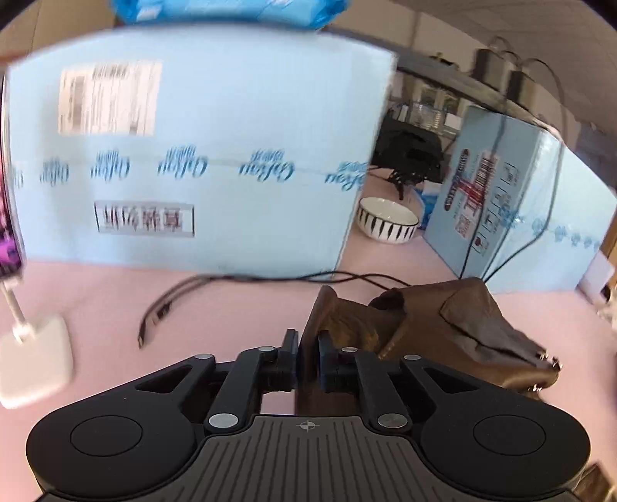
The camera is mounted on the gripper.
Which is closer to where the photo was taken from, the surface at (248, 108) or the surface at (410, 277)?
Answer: the surface at (248, 108)
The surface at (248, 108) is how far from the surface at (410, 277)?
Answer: 30.5 cm
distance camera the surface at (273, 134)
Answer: 24.8 cm
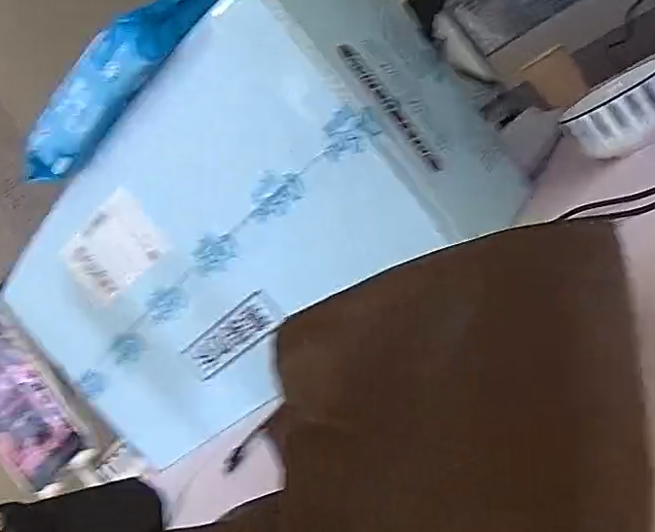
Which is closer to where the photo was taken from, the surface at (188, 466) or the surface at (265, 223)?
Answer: the surface at (265, 223)
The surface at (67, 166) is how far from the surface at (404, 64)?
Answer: 28.6 cm
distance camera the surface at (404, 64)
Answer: 57.3 cm
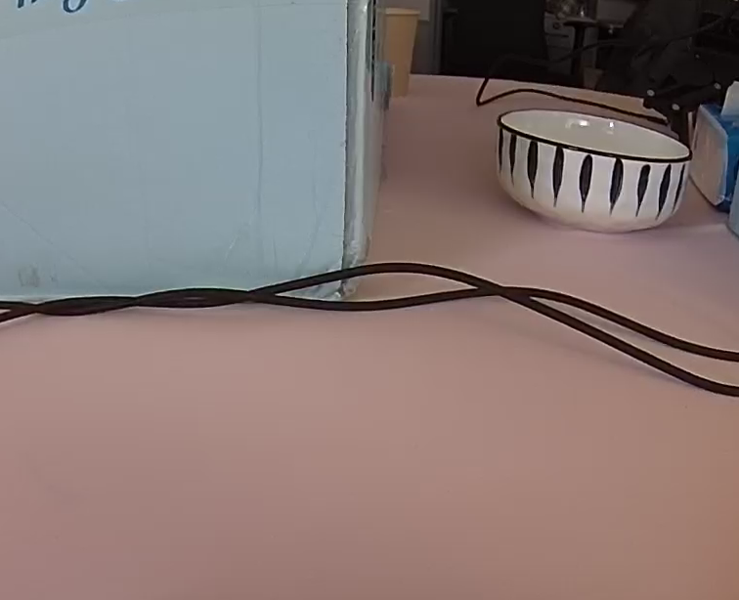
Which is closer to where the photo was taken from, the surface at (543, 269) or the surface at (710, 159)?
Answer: the surface at (543, 269)
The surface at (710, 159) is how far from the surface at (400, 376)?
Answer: 34.0 cm
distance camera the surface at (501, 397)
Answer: 23.5 cm
